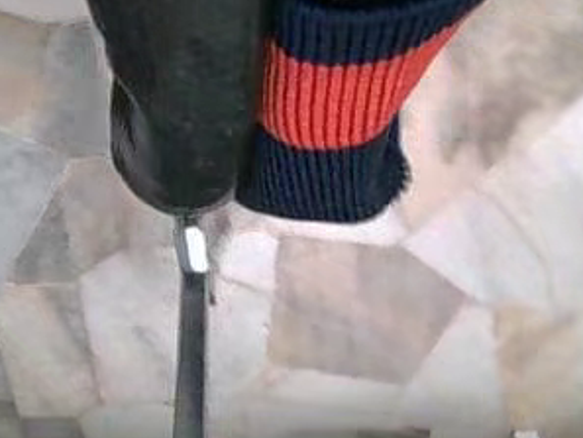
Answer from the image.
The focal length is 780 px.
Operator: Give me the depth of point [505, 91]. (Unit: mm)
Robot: 884 millimeters.
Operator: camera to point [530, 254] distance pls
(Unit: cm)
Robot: 103.9 centimeters.
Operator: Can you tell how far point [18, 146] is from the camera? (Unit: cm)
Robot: 86.6 centimeters.
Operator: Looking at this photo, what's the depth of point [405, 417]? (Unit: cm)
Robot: 122.0 centimeters.
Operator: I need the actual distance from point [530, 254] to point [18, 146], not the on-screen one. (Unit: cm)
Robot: 65.4 centimeters.
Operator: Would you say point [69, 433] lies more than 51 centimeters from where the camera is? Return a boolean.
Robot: True
